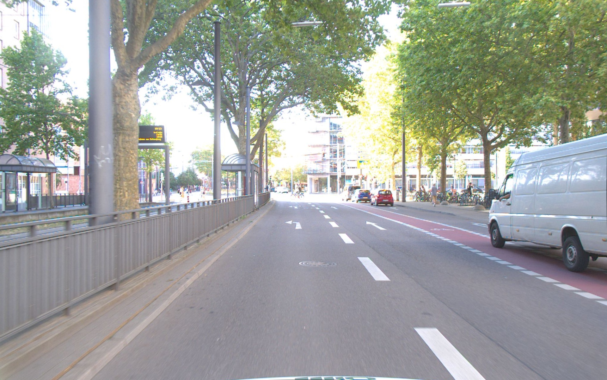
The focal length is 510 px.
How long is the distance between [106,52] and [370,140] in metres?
52.5

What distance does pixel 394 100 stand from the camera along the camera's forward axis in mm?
50987

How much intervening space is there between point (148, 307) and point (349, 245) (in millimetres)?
8253

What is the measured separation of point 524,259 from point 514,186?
2.28 meters

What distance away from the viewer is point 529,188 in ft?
40.6

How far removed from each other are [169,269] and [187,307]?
2.19 metres

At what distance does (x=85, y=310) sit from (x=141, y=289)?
1.63m

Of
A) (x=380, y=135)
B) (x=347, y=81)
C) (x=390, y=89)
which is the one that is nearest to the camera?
(x=347, y=81)

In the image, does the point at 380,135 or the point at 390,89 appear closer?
the point at 390,89

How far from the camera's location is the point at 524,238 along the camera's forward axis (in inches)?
495

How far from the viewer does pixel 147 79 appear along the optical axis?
3410 cm

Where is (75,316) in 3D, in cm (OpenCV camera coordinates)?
(-241, 127, 527)

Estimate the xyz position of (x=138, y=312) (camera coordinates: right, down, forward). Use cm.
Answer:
(-198, 139, 597)

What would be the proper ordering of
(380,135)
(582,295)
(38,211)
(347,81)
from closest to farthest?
(582,295) < (38,211) < (347,81) < (380,135)

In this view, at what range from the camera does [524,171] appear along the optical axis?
12836 millimetres

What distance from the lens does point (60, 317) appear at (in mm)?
5184

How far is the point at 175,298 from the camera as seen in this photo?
6.85m

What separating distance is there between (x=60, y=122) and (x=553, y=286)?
32.1 m

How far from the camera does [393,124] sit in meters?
51.2

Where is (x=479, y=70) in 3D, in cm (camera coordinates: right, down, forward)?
(864, -560, 2575)

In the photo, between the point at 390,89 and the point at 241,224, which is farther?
the point at 390,89

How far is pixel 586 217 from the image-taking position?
983 cm

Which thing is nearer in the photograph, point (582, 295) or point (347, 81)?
point (582, 295)
